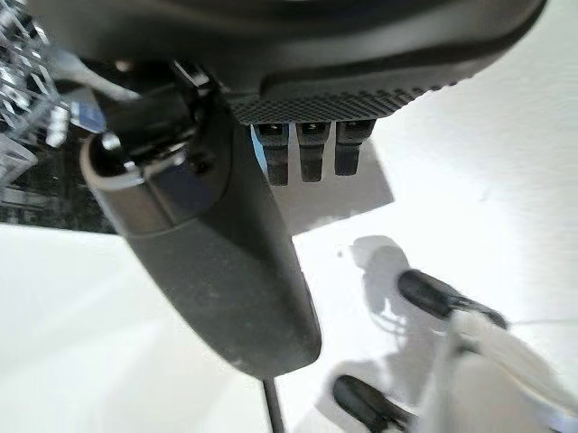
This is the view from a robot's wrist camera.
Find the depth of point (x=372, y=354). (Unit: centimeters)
62.4 centimeters
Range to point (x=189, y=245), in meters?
0.056 meters
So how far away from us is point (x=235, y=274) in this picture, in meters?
0.064 meters
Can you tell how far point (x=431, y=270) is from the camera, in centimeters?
59.5 centimeters
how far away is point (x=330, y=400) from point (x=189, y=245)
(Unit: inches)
28.6 inches
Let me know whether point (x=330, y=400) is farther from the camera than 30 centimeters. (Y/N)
Y
